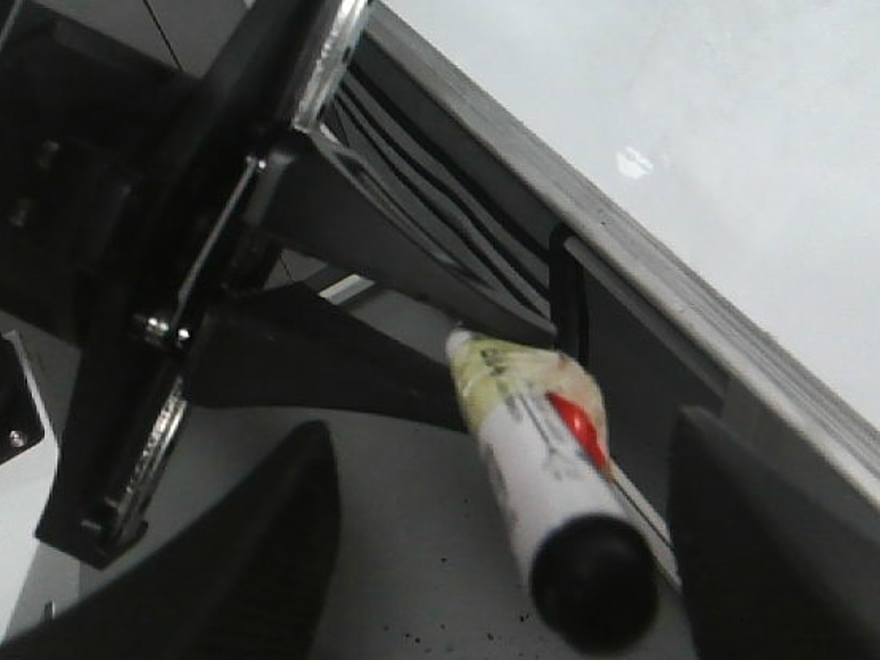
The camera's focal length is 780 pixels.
1. What's the lateral misalignment of the marker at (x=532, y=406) relative to the jaws? Reply in plain English.
To be in line with the marker, the fingertips should slide 0.4 centimetres to the right.
2. Range to the marker? Reply in plain English.
Relative to the camera, the marker sits at a depth of 13.4 centimetres.
